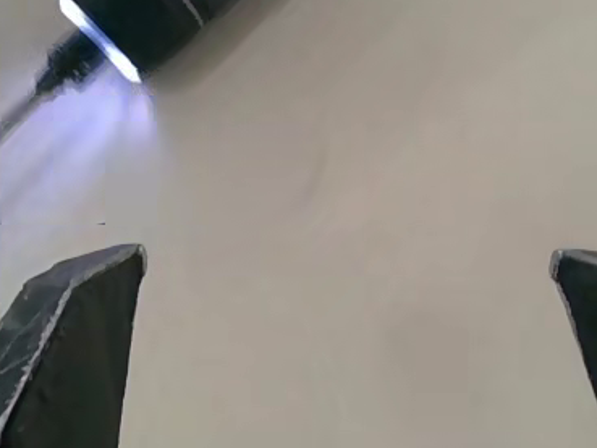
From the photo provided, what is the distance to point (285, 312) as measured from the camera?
0.523 ft

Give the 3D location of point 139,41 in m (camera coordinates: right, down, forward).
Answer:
(-0.045, -0.052, 0.180)

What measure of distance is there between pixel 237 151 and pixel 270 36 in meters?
0.036

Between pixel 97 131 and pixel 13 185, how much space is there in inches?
1.19

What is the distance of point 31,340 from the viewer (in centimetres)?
6.8

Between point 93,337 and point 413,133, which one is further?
point 413,133

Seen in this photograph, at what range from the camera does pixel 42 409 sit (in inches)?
2.55

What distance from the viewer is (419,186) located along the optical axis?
16.1cm

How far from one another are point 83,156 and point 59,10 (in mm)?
51

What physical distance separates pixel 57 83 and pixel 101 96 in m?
0.015

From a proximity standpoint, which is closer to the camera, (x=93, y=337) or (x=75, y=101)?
(x=93, y=337)

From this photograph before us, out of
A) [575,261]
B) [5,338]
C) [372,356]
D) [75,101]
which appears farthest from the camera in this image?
[75,101]

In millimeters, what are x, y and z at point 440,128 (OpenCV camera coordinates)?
(37, -25, 163)

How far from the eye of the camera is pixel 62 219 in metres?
0.183

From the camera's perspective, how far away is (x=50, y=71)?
0.192 meters

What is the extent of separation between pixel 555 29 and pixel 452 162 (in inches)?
1.78

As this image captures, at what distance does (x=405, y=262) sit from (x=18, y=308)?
0.100m

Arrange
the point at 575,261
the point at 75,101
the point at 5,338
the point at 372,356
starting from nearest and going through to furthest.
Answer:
1. the point at 5,338
2. the point at 575,261
3. the point at 372,356
4. the point at 75,101

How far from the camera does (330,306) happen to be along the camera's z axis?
157 millimetres

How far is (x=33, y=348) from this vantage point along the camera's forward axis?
0.221ft

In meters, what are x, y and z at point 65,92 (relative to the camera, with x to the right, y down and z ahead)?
(-0.070, -0.040, 0.192)

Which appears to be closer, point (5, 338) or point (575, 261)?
point (5, 338)

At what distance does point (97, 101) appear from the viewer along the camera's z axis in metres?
0.188
